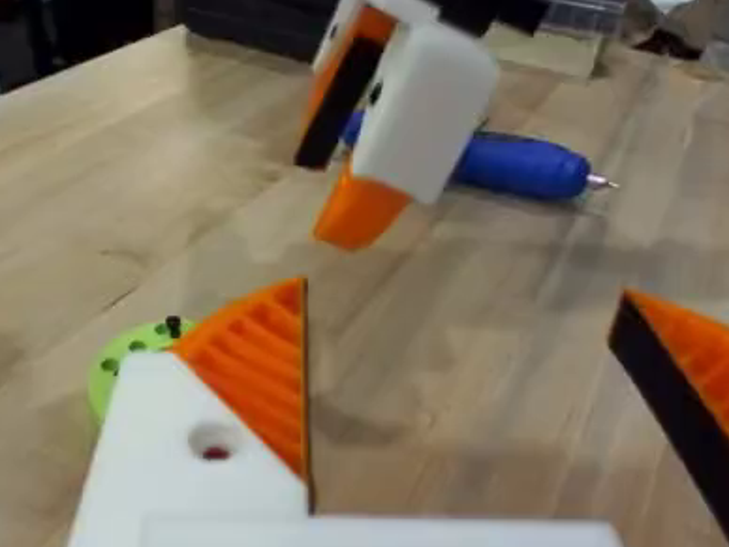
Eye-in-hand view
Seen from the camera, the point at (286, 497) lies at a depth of 101 mm.
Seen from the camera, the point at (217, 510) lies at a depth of 97 mm.
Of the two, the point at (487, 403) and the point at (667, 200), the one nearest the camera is the point at (487, 403).
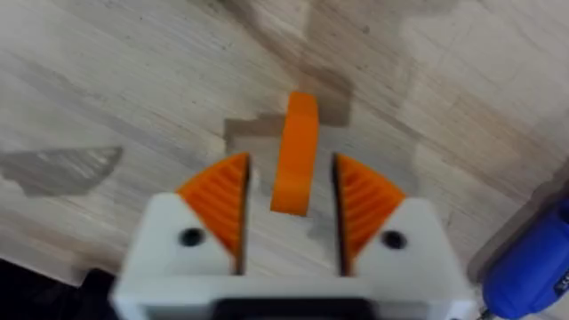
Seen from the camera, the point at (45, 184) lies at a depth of 277 mm.
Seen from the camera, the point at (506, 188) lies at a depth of 265 mm.
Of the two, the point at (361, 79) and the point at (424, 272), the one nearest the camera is the point at (424, 272).
